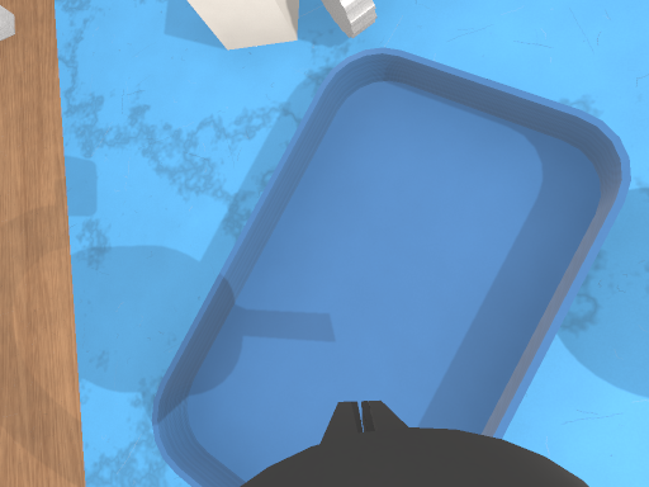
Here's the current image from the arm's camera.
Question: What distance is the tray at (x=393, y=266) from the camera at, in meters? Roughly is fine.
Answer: Roughly 0.20 m.

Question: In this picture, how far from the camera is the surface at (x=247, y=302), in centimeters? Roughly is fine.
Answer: Roughly 21 cm.

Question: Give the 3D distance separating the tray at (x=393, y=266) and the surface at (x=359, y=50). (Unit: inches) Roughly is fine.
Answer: Roughly 5 in.

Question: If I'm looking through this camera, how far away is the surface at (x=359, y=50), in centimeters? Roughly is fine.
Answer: Roughly 22 cm.

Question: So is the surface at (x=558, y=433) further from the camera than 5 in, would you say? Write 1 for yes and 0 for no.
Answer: 1

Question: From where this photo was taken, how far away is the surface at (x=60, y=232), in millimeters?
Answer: Roughly 1274 mm.

